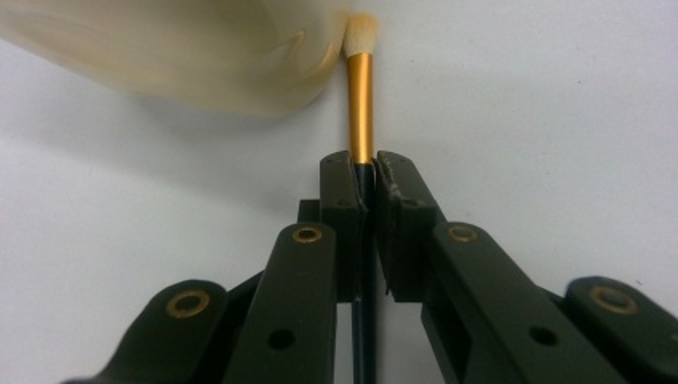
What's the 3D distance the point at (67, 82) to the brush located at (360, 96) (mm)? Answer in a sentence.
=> In the real scene, the point at (67, 82) and the brush located at (360, 96) are separated by 108 millimetres, point to point.
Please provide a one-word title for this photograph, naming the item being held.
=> Brush
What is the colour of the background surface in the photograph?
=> White or pale grey
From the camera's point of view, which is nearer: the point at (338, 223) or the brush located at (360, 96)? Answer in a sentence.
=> In the comparison between the point at (338, 223) and the brush located at (360, 96), the closer to the camera is the point at (338, 223).
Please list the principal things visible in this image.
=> Brush, gripper jaws, translucent curved object
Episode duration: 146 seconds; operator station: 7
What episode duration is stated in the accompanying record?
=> The stated episode duration is 146 seconds.
